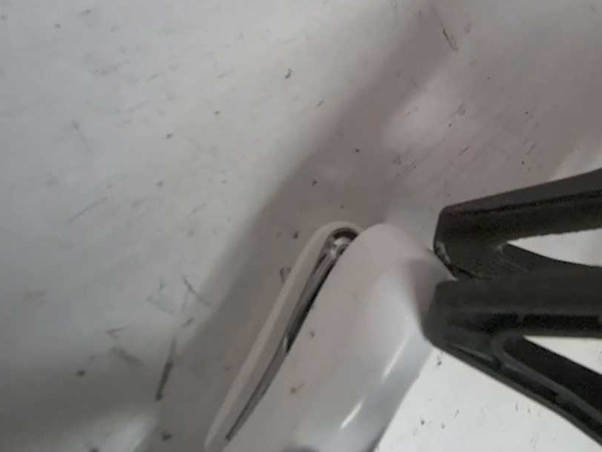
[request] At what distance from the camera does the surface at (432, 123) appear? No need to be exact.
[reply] I'd say 15 cm.
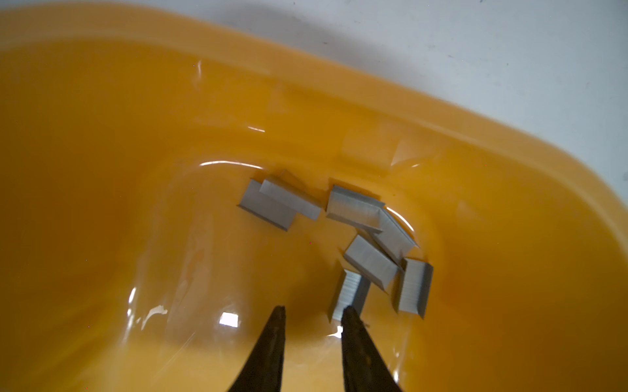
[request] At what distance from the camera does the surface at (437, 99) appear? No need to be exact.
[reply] I'd say 11 cm.
